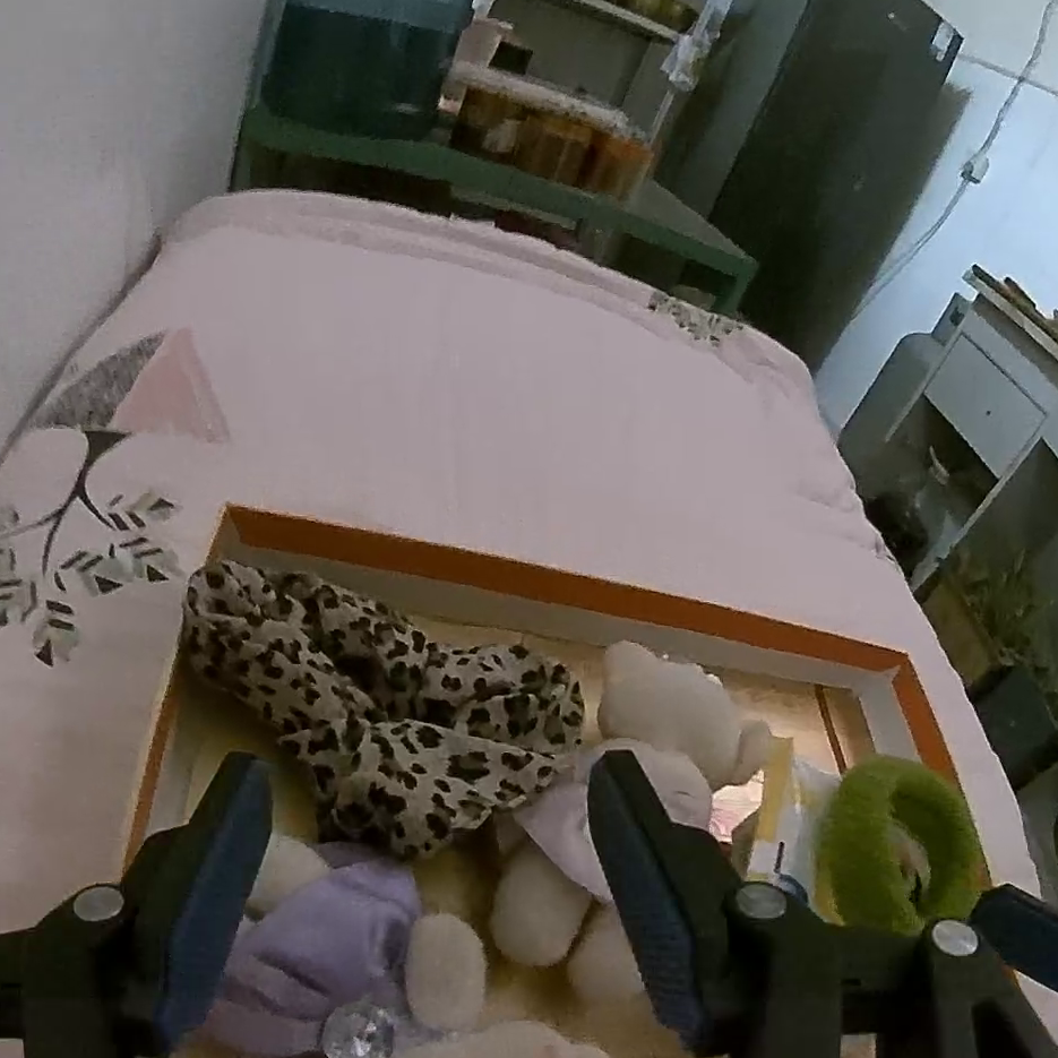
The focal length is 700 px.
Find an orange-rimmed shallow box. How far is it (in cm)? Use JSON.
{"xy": [848, 686], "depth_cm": 28.1}
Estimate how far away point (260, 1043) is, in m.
0.11
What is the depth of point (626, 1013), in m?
0.16
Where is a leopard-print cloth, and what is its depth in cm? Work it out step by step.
Position in the image: (420, 737)
Endpoints: (188, 663), (547, 784)
Apparent size = sqrt((547 - 188)^2 + (784 - 663)^2) = 379 px
Real size: about 9.8 cm
Distance from the camera = focal length * real size / apparent size = 700 * 9.8 / 379 = 18.1 cm
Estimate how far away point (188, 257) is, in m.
0.41
